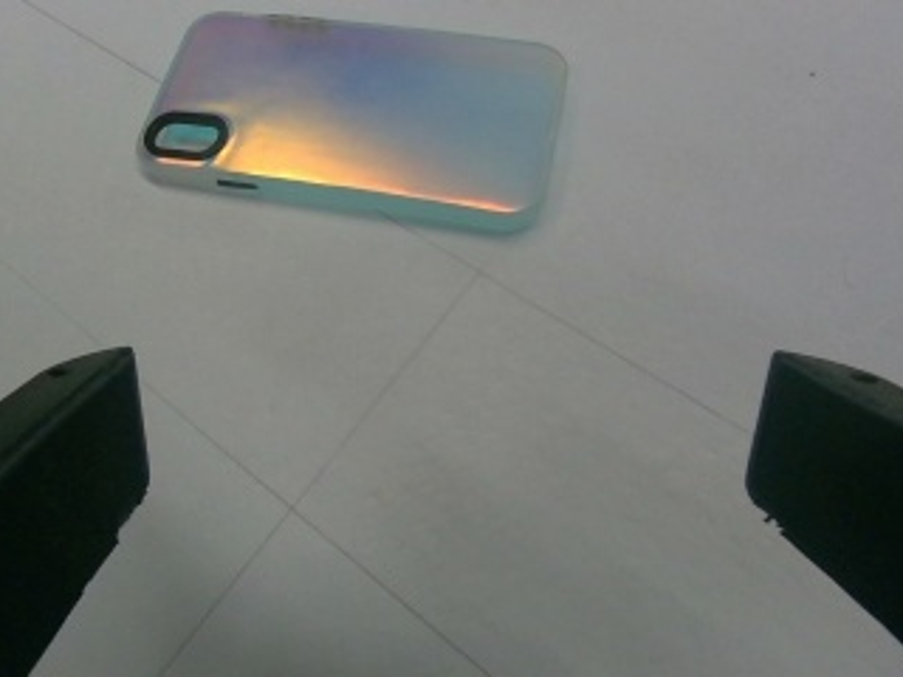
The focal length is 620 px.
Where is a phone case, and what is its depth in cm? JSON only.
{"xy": [356, 119], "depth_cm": 21.6}
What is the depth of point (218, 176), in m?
0.216
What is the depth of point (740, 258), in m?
0.188
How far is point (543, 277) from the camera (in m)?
0.193
